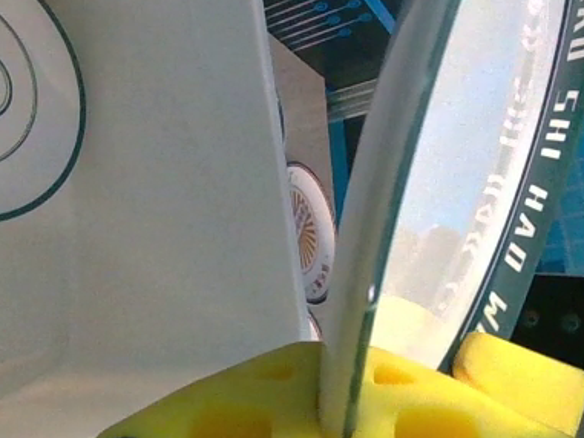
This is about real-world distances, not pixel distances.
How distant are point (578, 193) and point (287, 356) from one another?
32.00 inches

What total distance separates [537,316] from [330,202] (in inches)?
23.93

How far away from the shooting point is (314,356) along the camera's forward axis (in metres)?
0.085

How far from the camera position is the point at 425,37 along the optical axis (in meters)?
0.062

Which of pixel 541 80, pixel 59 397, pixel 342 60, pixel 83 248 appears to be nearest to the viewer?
pixel 541 80

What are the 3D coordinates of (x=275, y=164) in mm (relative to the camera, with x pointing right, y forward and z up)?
(-10, 383, 35)

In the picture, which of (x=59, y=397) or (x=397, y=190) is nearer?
(x=397, y=190)

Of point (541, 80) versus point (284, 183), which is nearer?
point (541, 80)

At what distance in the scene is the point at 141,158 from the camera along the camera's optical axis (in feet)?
1.411

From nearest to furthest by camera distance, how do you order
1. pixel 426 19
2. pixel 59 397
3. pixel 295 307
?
pixel 426 19
pixel 295 307
pixel 59 397

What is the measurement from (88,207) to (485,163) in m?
0.350

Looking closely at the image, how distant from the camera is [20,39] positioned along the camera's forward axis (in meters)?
0.412

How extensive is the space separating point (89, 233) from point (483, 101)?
36.2 centimetres

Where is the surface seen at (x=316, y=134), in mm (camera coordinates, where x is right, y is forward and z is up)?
(37, 880, 127)

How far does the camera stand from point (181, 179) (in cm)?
41.4

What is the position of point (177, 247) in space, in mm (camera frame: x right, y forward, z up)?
(-78, 415, -18)

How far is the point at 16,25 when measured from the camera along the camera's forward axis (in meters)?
0.409

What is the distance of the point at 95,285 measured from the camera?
1.466 feet

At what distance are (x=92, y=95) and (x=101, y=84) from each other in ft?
0.037

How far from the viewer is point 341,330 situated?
0.068 m

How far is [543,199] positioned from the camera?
20.1cm

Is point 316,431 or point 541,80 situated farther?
point 541,80

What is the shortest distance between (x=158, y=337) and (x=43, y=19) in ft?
0.786
